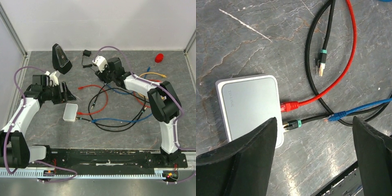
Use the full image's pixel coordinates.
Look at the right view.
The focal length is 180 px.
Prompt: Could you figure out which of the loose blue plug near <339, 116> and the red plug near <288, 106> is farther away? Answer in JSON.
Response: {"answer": "loose blue plug"}

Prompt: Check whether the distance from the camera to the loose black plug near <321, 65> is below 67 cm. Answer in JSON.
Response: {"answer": true}

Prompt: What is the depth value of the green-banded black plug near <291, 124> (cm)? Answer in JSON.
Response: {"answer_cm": 26.9}

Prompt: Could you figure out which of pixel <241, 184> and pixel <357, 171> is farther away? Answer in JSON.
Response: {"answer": "pixel <357, 171>"}

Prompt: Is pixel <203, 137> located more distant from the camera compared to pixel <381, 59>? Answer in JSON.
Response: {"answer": false}

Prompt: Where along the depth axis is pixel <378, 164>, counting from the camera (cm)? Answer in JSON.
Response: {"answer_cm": 8.1}

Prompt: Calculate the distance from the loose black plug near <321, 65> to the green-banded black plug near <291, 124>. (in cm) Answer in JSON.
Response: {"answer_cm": 10.5}

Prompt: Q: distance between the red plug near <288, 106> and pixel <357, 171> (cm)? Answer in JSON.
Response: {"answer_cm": 26.8}

